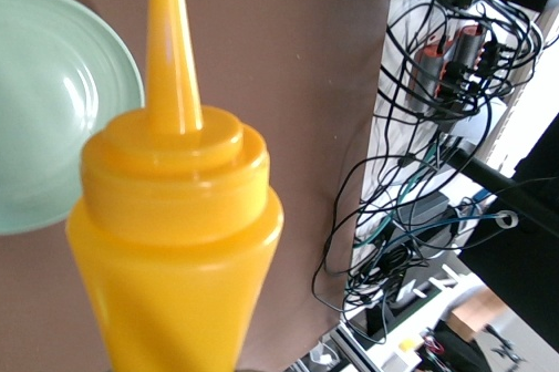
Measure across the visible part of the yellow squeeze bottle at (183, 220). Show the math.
True span ≈ 3.8 cm
Edges: (83, 190), (275, 248)
Apparent span = √((275 - 83)² + (248 - 190)²) = 201 px
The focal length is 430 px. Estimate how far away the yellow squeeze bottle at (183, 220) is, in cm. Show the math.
Distance from the camera = focal length · true span / apparent span = 430 · 3.8 / 201 = 8.1 cm
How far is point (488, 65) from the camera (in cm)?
62.9
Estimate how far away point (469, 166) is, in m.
0.797
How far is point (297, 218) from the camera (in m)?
0.670
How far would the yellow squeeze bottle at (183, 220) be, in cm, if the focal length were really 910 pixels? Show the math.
Distance from the camera = focal length · true span / apparent span = 910 · 3.8 / 201 = 17.2 cm
